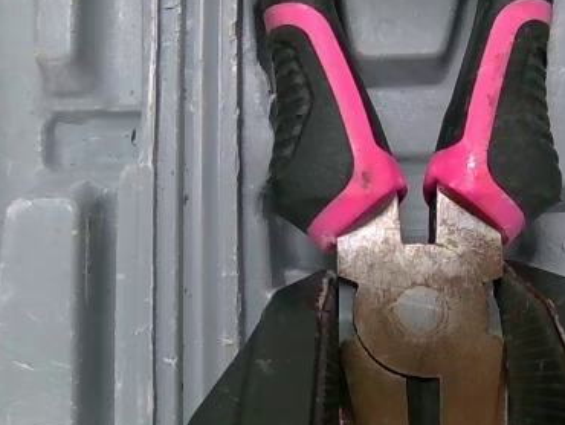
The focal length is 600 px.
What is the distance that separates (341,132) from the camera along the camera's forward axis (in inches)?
3.71

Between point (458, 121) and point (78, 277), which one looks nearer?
point (458, 121)

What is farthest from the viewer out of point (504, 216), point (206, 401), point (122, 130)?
point (122, 130)

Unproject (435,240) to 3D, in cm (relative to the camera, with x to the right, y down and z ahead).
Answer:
(2.4, 0.4, 9.1)

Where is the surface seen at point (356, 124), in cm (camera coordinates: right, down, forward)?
(1.2, -1.4, 9.4)

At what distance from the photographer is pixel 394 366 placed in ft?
0.285

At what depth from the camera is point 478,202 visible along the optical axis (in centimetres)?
8.9

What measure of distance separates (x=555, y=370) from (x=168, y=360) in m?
0.072

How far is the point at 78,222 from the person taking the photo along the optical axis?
0.125 metres

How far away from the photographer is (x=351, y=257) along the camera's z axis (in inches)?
3.61

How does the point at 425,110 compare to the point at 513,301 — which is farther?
the point at 425,110

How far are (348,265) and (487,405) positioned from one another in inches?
1.17

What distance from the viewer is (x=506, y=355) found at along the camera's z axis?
8.7 cm

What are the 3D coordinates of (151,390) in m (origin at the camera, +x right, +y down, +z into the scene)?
(-0.024, 0.033, 0.114)

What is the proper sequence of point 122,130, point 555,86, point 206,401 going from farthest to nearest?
point 122,130
point 555,86
point 206,401

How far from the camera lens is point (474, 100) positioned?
9.4cm

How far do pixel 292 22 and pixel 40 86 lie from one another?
2.54 inches

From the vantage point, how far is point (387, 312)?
0.291 feet

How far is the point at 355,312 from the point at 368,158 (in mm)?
24

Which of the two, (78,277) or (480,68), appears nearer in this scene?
(480,68)

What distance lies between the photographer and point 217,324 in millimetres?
116

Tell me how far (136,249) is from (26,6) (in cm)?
6.3
